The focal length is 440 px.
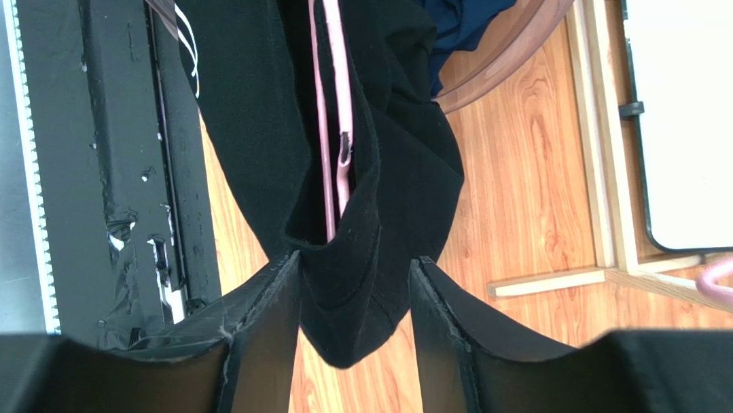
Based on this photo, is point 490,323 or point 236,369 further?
point 490,323

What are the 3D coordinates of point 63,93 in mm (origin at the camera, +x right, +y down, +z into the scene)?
(-294, -110, 418)

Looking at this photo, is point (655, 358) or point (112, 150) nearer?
point (655, 358)

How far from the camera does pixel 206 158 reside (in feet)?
1.441

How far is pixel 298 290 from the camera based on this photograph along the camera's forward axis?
130mm

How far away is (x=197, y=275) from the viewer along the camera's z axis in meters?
0.453

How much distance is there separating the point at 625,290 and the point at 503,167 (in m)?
0.201

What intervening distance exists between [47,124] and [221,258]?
0.210 meters

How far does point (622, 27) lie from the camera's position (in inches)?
19.17

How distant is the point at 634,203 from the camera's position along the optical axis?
0.492 meters

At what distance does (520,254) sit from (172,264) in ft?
1.206

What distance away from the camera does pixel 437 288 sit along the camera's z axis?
109 mm

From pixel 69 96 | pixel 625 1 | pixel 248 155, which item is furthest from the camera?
pixel 625 1

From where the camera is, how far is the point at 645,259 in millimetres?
483

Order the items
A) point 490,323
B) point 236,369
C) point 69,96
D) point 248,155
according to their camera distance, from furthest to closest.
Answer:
point 69,96 > point 248,155 > point 490,323 > point 236,369

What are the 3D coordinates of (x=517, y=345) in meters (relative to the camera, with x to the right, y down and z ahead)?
(0.025, 0.023, 0.072)

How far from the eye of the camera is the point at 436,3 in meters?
0.427

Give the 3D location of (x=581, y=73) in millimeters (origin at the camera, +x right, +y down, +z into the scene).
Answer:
(235, -145, 483)

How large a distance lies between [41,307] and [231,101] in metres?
0.330

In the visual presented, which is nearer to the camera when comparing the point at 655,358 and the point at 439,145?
the point at 655,358

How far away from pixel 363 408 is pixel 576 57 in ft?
1.458

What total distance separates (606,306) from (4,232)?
101.8 centimetres

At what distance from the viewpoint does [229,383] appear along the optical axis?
61 millimetres
